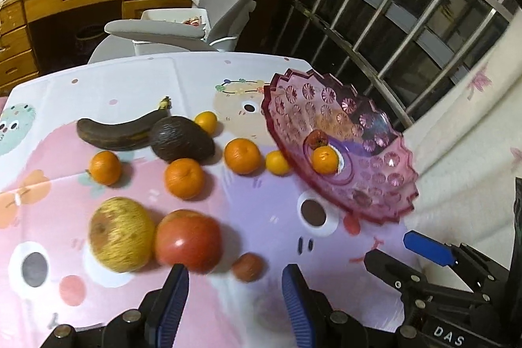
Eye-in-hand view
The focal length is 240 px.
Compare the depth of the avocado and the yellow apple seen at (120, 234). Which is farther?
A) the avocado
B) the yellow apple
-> A)
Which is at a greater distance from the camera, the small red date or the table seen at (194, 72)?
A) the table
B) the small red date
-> A)
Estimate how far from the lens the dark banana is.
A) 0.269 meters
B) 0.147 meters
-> A)
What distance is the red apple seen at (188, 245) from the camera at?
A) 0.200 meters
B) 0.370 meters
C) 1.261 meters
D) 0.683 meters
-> A)
